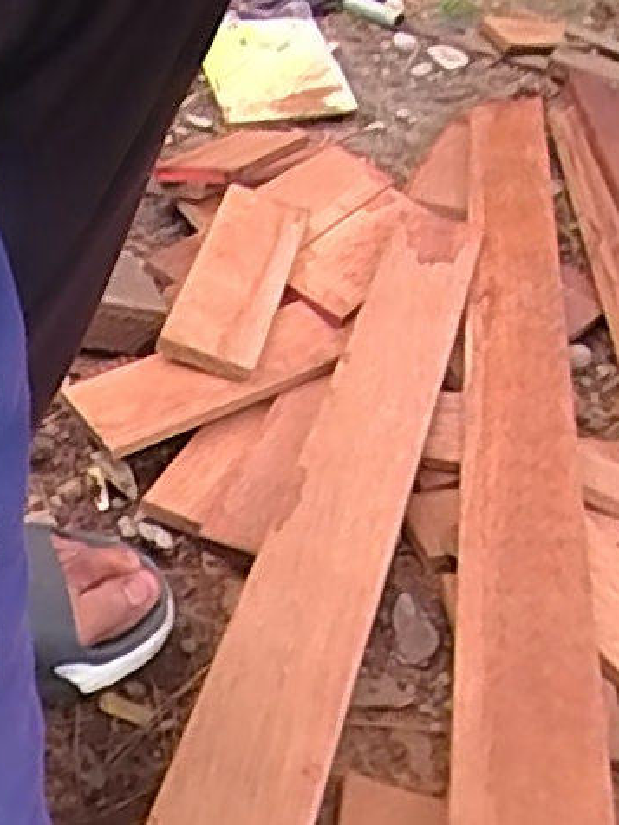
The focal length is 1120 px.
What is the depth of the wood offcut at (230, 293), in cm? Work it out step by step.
Edges: (270, 199), (199, 370)
True span: about 13.0 cm
Span in pixels = sqrt((270 - 199)^2 + (370 - 199)^2) = 185 px
Distance = focal length * true span / span in pixels = 1120 * 13.0 / 185 = 78.7 cm
